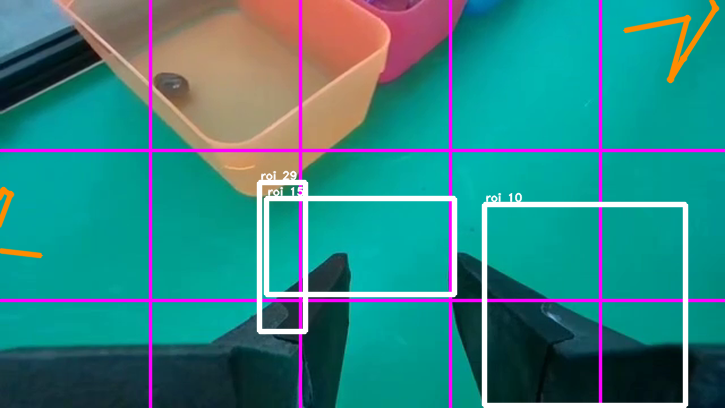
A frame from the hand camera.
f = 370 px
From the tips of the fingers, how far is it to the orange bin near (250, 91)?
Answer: 8.6in.
